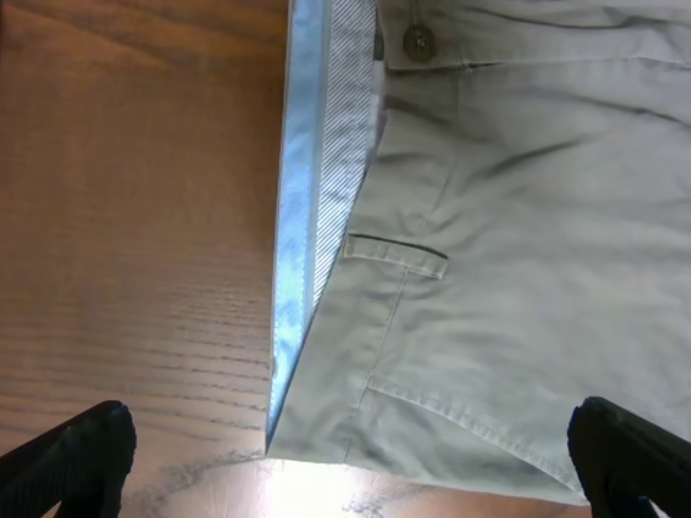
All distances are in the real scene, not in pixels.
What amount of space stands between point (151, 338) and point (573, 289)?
205 millimetres

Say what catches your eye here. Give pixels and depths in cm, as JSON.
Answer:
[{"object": "clothes", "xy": [566, 246], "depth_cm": 22.0}]

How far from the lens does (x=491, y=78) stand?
0.229m

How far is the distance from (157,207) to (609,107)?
231 mm

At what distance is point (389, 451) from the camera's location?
23.1cm

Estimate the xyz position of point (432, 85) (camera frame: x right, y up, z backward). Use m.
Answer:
(0.043, 0.085, -0.227)

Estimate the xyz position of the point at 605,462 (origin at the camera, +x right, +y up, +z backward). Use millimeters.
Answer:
(47, -37, -83)

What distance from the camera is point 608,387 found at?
229mm

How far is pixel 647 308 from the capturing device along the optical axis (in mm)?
227

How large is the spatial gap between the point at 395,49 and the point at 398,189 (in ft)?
0.223

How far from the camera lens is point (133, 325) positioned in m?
0.226

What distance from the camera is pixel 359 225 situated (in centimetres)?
22.2

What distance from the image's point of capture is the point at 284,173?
0.736 feet

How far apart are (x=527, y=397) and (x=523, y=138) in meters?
0.128

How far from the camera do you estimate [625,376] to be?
22.9 centimetres
